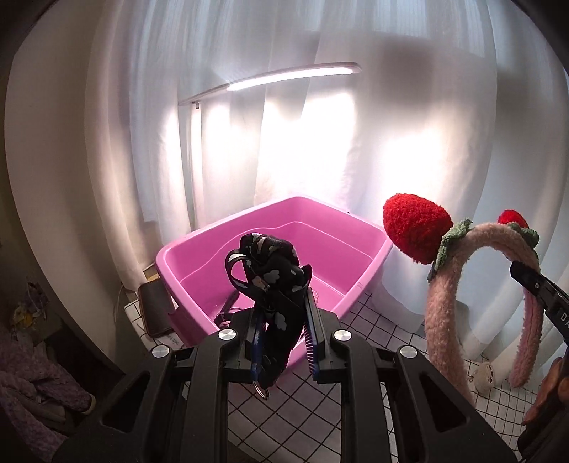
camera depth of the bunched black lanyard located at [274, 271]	10 cm
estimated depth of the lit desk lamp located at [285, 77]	27 cm
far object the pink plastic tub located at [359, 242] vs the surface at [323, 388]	the pink plastic tub located at [359, 242]
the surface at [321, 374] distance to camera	6 cm
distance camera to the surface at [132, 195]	41 cm
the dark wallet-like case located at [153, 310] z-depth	39 cm
